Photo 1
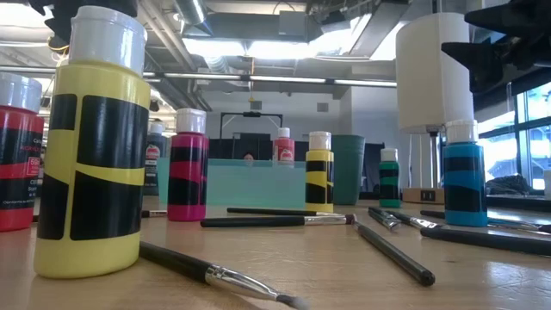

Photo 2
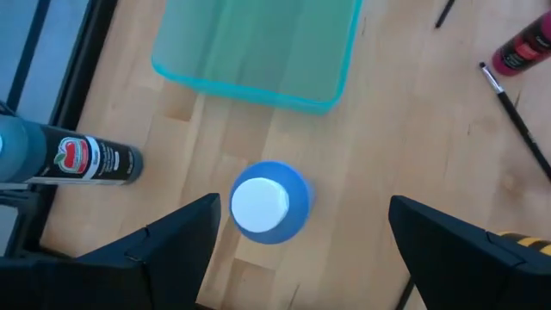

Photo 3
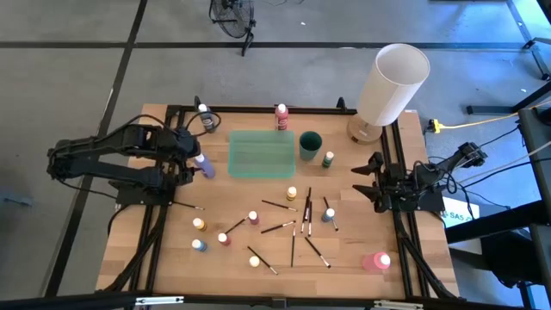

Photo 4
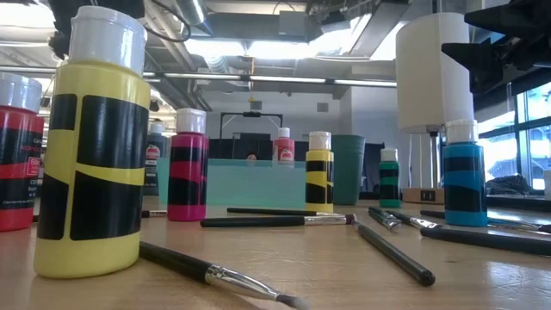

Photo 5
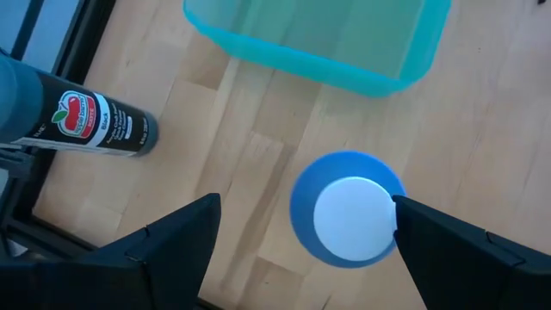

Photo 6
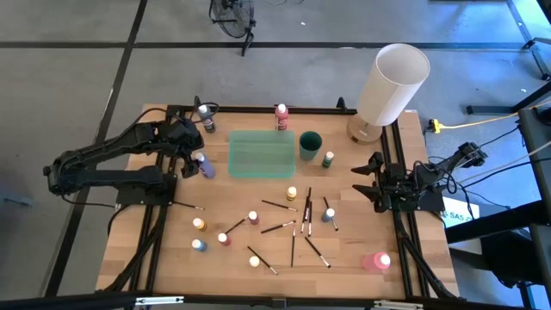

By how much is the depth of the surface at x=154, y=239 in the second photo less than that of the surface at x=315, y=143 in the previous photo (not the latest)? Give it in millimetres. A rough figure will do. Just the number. 188
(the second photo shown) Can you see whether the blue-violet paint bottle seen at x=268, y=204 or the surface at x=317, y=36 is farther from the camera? surface at x=317, y=36
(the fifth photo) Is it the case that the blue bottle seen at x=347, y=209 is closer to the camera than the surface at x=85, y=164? Yes
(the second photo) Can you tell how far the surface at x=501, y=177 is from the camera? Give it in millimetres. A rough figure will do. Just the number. 272
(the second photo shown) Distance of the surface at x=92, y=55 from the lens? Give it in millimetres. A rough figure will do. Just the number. 348
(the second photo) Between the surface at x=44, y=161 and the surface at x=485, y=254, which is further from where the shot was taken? surface at x=44, y=161
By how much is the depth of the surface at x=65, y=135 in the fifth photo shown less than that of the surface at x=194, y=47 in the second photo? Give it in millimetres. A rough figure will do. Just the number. 155
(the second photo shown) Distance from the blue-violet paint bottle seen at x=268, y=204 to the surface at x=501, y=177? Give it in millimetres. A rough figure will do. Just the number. 261
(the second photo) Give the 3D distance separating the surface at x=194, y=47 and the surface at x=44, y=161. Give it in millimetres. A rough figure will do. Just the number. 201
